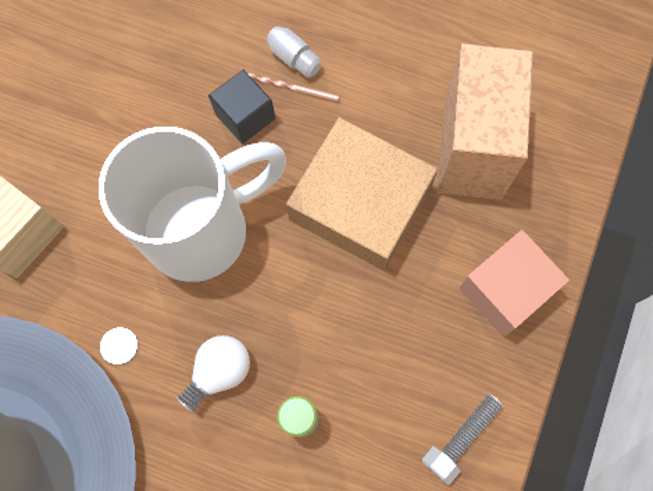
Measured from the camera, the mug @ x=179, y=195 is 18.5 inches away.
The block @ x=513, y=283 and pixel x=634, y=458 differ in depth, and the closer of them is the block @ x=513, y=283.
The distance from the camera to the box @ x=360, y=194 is 17.2 inches.
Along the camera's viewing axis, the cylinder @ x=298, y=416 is 15.6 inches out.
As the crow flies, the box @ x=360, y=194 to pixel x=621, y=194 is 43.2 inches.
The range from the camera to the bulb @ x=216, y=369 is 16.2 inches.
